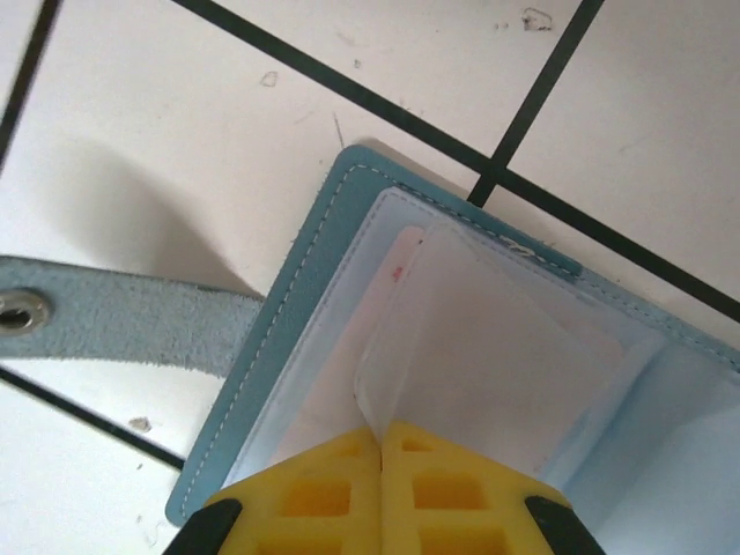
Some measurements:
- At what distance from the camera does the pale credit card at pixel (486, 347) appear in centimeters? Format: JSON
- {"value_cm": 9.4}
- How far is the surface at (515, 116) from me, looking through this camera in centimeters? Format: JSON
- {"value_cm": 9.7}
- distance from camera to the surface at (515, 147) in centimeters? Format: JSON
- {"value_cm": 9.8}
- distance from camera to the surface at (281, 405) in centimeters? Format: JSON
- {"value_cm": 10.5}
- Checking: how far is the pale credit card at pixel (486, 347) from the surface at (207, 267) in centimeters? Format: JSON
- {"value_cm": 6.5}
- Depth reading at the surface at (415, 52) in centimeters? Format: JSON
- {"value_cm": 9.5}
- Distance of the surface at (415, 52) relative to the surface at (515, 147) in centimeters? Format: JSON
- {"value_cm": 2.9}
